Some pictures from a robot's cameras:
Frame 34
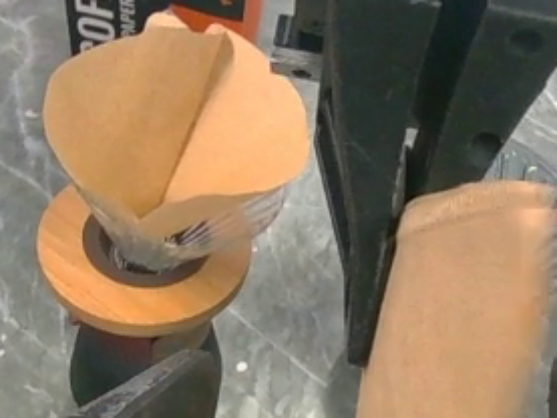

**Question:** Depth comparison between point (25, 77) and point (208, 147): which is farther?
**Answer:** point (25, 77)

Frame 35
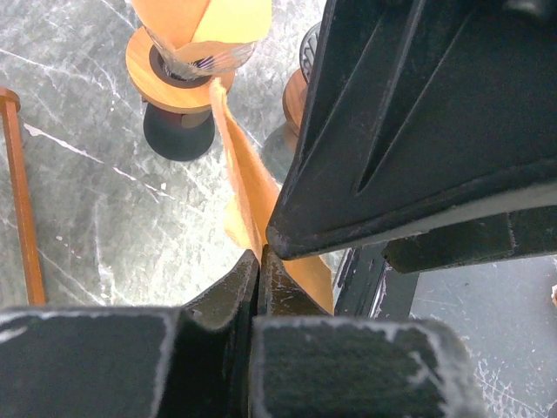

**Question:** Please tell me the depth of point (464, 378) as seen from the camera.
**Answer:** 28 millimeters

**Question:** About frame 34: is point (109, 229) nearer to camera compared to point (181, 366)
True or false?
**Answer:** false

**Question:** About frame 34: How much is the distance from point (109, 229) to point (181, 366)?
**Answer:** 217 millimeters

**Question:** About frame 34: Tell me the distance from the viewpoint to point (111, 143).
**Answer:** 353 millimeters

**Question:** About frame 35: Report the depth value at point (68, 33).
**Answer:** 447 millimeters

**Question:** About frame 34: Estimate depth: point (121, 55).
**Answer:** 337 millimeters

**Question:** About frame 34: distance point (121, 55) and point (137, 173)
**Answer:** 59 millimeters

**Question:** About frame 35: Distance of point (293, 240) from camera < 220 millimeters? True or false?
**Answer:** true

